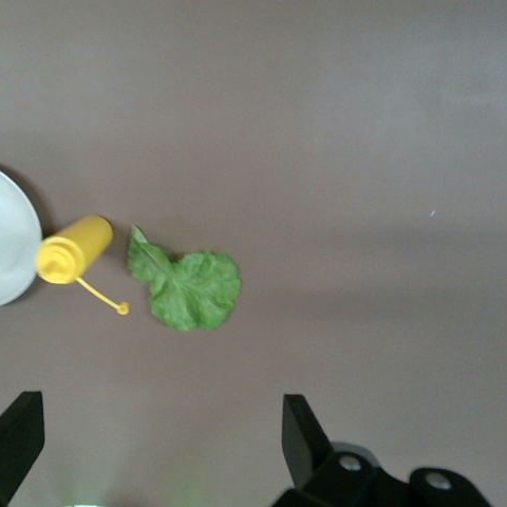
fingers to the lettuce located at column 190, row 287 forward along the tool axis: 364 millimetres
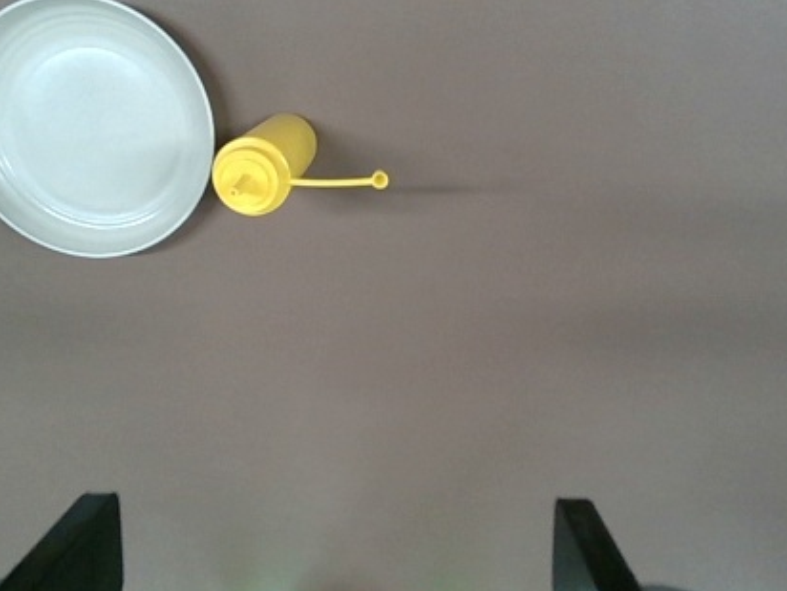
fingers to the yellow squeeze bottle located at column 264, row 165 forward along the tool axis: 274 millimetres
